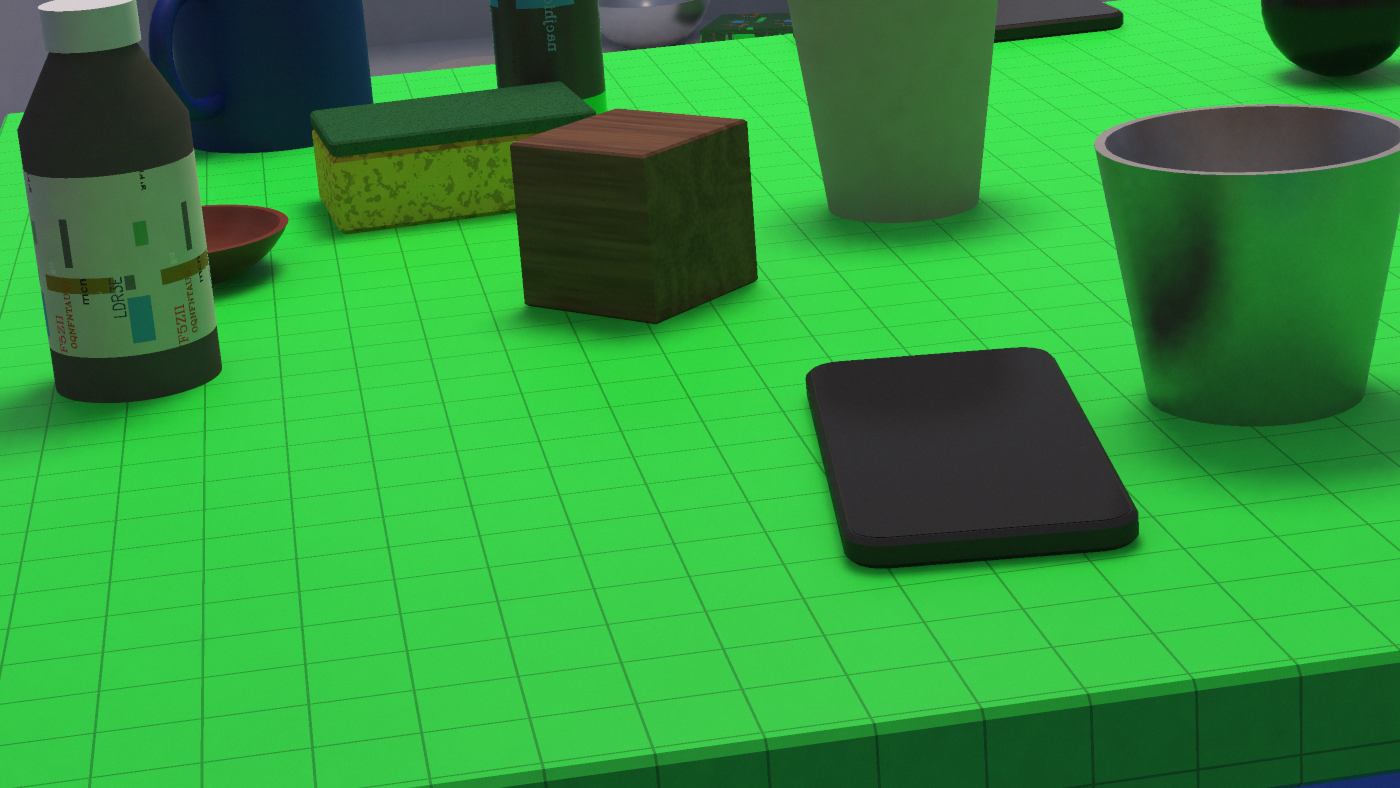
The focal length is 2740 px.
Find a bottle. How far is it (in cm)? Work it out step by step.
Pixel: (115, 213)
Edges: (29, 210), (198, 186)
Size in the image = sqrt((198 - 29)^2 + (210 - 186)^2) = 171 px
True size ≈ 5.2 cm
Distance = focal length * true size / size in the image = 2740 * 5.2 / 171 = 83.3 cm
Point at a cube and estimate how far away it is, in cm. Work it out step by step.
Pixel: (635, 214)
Edges: (517, 224), (752, 208)
Size in the image = sqrt((752 - 517)^2 + (224 - 208)^2) = 236 px
True size ≈ 8.0 cm
Distance = focal length * true size / size in the image = 2740 * 8.0 / 236 = 92.9 cm
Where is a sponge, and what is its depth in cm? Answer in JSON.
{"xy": [431, 154], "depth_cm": 105.0}
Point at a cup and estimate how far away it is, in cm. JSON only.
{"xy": [1254, 255], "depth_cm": 73.9}
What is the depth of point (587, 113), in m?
1.061
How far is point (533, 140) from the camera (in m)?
0.919
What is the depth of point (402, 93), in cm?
131.3
